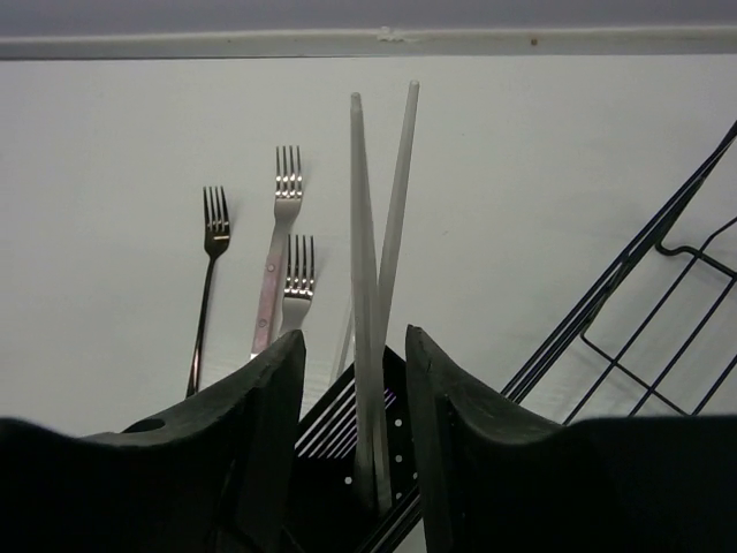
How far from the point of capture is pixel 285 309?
1.201 ft

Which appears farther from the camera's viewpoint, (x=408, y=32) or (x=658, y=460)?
(x=408, y=32)

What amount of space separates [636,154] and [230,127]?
36.3 centimetres

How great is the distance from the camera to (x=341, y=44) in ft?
1.541

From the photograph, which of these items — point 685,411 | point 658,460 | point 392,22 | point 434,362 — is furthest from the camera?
point 392,22

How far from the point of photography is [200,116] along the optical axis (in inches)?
17.97

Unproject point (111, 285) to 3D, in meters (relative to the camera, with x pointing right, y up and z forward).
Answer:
(-0.235, -0.005, 0.408)

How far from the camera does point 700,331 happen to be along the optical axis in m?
0.307

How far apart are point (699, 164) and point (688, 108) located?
0.053 m

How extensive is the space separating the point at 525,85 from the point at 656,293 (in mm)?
209

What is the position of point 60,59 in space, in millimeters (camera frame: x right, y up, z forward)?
(-370, 263, 536)

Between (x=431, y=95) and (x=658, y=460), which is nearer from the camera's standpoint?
(x=658, y=460)

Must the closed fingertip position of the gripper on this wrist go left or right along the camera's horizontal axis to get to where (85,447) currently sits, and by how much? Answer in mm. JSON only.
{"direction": "left", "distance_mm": 20}

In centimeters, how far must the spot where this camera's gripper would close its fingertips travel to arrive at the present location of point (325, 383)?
20.6

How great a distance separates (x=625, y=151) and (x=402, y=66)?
214mm

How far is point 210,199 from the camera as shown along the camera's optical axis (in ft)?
1.345

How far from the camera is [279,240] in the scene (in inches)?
15.35

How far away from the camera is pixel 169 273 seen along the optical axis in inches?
15.77

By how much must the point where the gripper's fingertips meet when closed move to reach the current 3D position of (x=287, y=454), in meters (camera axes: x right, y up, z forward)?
(-0.015, -0.024, -0.037)

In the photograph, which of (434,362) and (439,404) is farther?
(434,362)

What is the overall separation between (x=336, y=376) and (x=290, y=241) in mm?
122

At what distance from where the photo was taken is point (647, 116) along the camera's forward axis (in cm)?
37.0

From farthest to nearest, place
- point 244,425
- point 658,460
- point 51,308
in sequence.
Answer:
1. point 51,308
2. point 244,425
3. point 658,460

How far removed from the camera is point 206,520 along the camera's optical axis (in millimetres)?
62

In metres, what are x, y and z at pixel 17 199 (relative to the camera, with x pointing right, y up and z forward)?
(-0.364, 0.082, 0.464)

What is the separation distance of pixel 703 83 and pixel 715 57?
0.097 ft

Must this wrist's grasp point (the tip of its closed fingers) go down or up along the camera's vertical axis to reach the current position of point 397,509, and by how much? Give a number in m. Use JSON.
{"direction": "down", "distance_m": 0.065}
